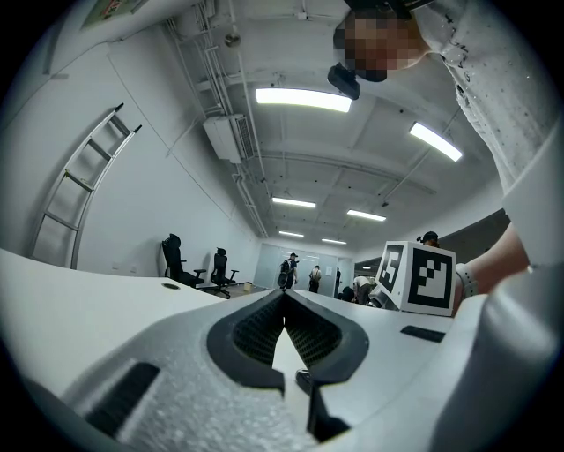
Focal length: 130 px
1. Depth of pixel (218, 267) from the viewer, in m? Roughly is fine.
The camera is separated from pixel (218, 267) by 3.01 meters.
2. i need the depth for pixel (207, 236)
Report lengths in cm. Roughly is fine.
From the lens, pixel (207, 236) is about 290 centimeters away.
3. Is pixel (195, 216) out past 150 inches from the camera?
no
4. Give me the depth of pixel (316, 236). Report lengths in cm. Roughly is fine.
Pixel (316, 236) is at a depth of 642 centimeters.
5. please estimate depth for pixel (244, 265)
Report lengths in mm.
Measured from the camera, pixel (244, 265) is 5655 millimeters away.
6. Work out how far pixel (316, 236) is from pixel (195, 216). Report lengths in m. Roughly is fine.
The vector from pixel (316, 236) to pixel (195, 216) has a length of 5.35 meters.
